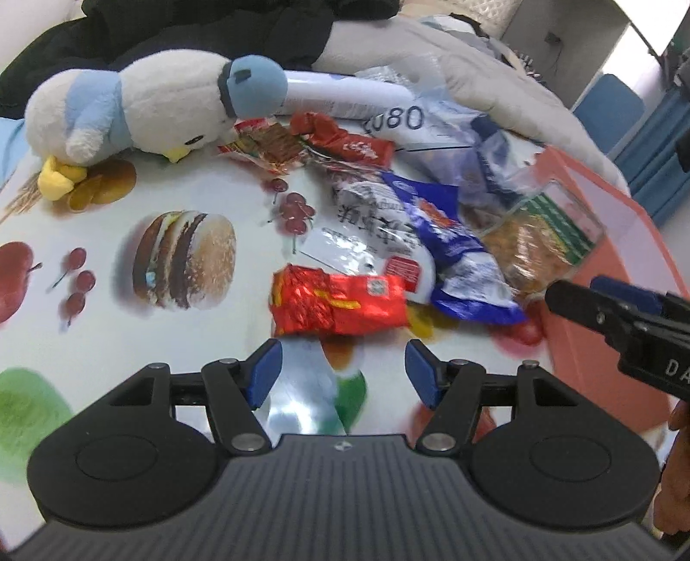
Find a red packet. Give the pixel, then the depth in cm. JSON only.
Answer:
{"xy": [339, 304], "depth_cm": 23.5}

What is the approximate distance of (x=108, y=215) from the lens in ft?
0.737

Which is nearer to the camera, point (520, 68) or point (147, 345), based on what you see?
point (147, 345)

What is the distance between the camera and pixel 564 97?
54.61 inches

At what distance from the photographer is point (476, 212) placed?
1.188ft

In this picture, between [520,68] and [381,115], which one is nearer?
[381,115]

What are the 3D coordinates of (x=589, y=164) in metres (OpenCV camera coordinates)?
(0.646, -0.283, 0.633)

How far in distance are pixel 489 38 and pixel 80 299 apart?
5.649 ft

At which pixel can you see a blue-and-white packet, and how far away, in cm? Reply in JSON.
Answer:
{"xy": [457, 254], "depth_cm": 26.1}

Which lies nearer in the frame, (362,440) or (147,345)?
(362,440)

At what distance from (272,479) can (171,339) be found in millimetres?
177

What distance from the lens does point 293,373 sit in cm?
20.7

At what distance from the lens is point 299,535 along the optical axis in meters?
0.037

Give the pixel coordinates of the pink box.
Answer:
[613, 241]

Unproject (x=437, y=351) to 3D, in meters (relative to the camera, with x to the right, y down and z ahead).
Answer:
(0.076, 0.065, 0.250)

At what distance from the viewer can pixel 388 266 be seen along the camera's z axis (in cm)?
27.1

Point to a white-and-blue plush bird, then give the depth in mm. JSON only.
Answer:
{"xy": [142, 108], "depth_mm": 201}

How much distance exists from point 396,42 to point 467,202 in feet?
1.182

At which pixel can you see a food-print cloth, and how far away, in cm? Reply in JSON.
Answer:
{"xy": [216, 194], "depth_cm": 27.2}

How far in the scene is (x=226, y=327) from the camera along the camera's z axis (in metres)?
0.211

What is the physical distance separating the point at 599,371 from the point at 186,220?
392 millimetres

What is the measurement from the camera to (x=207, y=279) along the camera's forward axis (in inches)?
8.91
